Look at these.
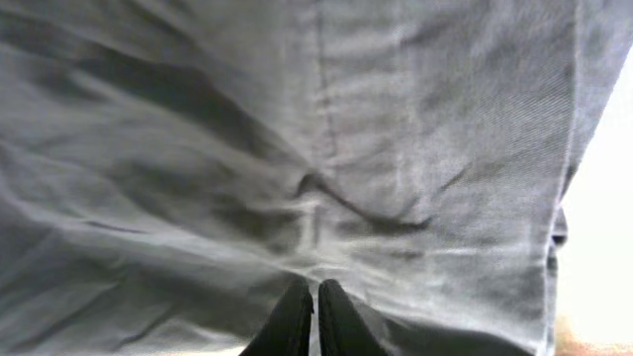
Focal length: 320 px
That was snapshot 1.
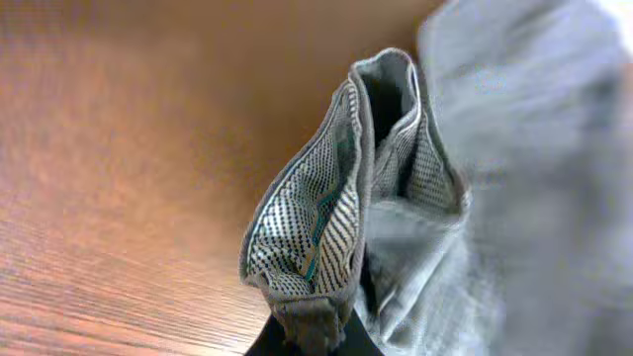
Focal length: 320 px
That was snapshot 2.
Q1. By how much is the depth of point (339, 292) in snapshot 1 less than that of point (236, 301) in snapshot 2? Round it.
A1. 9 centimetres

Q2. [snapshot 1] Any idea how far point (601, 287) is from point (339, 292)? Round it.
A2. 16 centimetres

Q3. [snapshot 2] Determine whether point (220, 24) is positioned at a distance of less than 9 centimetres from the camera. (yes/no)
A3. no

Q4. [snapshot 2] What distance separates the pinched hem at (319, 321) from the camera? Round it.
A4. 7 centimetres

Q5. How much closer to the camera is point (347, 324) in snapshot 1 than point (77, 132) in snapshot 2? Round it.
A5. 8 centimetres

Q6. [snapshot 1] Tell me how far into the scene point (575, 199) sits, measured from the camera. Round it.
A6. 13 centimetres

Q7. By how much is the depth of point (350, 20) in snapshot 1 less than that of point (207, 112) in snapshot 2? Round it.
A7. 6 centimetres

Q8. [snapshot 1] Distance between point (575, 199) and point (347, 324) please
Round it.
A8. 13 centimetres

